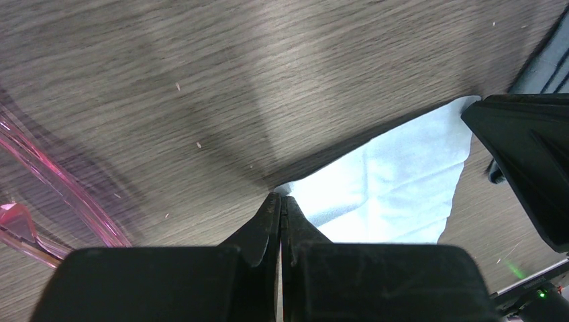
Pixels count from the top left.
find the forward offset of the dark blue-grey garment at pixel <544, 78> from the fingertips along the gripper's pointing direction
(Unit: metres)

roughly 0.063 m

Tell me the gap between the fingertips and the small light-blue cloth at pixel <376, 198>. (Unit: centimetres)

roughly 7.1 cm

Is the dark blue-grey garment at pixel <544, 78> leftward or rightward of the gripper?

right

